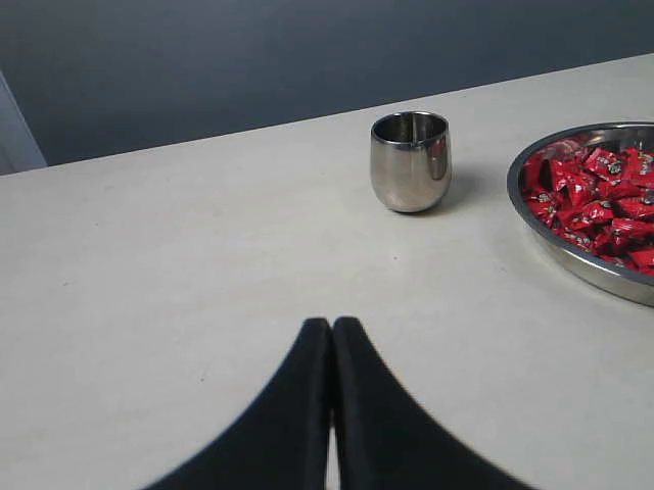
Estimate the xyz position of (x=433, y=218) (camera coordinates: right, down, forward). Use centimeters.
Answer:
(10.4, -0.3, 48.0)

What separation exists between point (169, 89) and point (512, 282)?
674mm

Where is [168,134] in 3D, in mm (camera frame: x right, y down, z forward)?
(-280, -157, 900)

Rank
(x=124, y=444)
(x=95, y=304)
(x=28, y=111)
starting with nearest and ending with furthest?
(x=124, y=444)
(x=95, y=304)
(x=28, y=111)

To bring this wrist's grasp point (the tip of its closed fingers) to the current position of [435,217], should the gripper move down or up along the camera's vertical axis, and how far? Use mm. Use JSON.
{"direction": "up", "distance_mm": 36}

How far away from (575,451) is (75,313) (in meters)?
0.378

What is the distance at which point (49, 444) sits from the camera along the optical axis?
1.046 feet

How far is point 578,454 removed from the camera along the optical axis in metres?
0.278

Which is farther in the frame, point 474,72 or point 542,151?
point 474,72

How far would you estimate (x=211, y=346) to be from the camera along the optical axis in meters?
0.376

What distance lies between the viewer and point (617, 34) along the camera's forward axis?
939 mm

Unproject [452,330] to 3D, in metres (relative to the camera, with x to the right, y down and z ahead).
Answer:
(0.091, 0.078, 0.363)

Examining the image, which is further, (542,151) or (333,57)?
(333,57)

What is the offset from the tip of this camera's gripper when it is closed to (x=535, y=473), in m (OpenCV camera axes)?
(0.111, 0.102, 0.152)

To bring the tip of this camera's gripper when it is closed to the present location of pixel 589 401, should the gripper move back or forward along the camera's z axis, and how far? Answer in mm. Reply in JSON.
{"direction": "forward", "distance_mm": 185}

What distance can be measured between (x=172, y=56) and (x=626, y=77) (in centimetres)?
68.5

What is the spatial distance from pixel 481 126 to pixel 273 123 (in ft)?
1.379

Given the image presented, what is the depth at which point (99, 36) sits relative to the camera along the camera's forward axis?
79.9 centimetres

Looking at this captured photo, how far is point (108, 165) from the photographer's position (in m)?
0.666

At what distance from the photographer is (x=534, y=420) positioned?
299 millimetres

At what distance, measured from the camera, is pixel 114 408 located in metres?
0.337

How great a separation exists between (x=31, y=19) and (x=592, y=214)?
812 millimetres

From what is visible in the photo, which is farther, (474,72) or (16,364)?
(474,72)

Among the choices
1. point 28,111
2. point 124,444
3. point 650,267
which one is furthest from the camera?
point 28,111

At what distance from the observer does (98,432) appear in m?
0.323

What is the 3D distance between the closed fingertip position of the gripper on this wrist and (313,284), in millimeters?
303

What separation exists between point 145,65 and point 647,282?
0.768 metres
